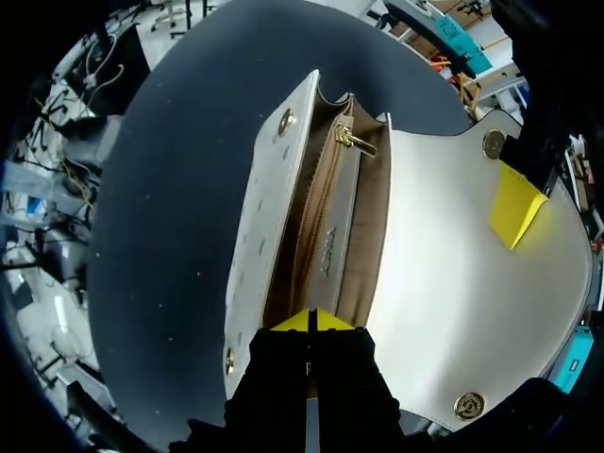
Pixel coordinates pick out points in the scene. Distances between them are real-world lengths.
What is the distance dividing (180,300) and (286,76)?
29.8 centimetres

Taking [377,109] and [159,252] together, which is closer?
[159,252]

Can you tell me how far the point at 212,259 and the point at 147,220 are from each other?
84mm

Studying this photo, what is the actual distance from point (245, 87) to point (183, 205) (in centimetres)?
16.0

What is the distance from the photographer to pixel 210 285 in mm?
175

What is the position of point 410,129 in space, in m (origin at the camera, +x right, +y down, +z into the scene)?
(0.165, -0.178, 0.277)

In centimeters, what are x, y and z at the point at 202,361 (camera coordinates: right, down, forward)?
(-12.3, 14.2, 16.5)

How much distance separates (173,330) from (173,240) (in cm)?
9.8

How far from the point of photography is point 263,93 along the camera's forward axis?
19.5 centimetres

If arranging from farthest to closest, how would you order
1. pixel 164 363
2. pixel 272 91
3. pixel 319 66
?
pixel 319 66
pixel 272 91
pixel 164 363

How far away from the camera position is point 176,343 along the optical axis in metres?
0.156

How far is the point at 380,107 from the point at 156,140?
315 millimetres

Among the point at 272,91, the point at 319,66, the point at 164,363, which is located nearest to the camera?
the point at 164,363

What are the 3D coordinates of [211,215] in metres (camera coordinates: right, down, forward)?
(-0.098, -0.018, 0.177)

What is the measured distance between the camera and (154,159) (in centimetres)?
15.3

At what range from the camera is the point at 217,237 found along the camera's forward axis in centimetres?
17.9

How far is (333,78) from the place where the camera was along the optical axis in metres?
0.229

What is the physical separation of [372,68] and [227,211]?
34.8 cm

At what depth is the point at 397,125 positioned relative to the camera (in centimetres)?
26.6

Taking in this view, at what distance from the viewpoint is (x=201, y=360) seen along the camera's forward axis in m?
0.165

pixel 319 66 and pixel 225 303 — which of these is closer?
pixel 225 303

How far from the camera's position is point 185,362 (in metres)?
0.157

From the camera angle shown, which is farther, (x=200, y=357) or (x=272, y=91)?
(x=272, y=91)
